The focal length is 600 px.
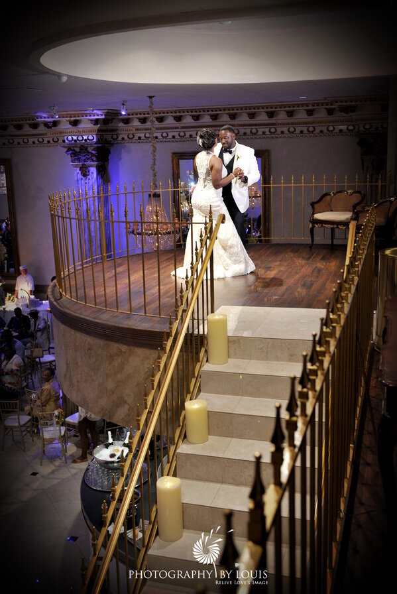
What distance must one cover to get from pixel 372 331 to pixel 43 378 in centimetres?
583

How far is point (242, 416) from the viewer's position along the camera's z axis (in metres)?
3.94

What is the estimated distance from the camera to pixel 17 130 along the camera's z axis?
13.1m

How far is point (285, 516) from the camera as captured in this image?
332 cm

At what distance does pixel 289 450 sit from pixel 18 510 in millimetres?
6900

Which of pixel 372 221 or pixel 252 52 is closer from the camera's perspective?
pixel 372 221

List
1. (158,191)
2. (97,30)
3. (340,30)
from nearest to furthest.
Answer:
1. (97,30)
2. (340,30)
3. (158,191)

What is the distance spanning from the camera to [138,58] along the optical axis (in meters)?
8.05

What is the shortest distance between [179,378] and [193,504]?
134 centimetres

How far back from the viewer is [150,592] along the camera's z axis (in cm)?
328

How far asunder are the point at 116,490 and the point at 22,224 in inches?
435

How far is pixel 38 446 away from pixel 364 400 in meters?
6.89

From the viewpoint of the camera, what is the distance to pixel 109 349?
525 cm

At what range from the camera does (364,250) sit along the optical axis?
3633mm

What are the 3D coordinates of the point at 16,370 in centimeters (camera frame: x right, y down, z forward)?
(-293, 118, 971)

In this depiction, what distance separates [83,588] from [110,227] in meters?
10.3

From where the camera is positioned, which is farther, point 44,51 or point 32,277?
point 32,277

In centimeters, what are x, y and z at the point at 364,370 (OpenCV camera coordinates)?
(103, 46, 372)

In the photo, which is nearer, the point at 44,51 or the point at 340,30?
the point at 44,51

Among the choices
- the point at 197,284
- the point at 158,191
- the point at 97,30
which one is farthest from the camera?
the point at 158,191

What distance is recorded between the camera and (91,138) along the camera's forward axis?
40.4ft

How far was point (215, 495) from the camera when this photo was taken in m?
3.62

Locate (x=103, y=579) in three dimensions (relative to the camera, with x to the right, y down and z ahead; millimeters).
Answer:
(-510, 1511, 3225)
